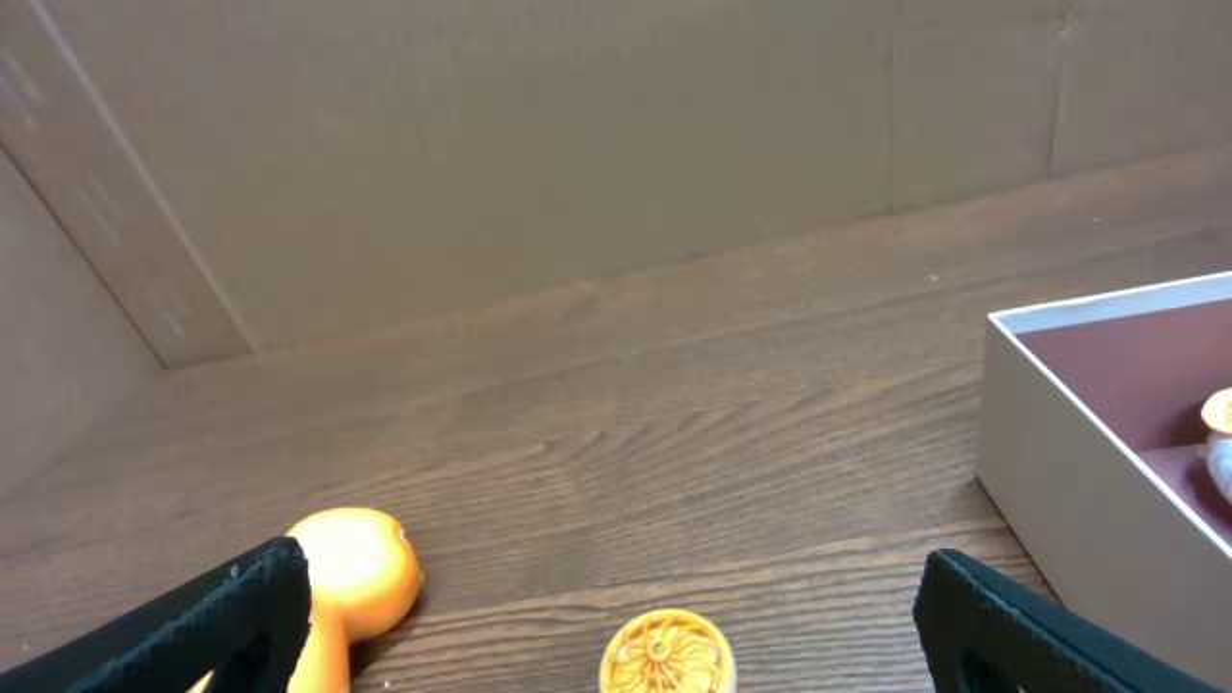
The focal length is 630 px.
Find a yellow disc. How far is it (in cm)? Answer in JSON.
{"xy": [668, 651], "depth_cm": 23.8}
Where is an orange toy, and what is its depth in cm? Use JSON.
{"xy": [366, 576], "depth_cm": 28.2}
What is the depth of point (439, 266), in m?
0.602
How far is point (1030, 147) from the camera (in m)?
0.558
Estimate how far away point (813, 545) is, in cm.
29.3
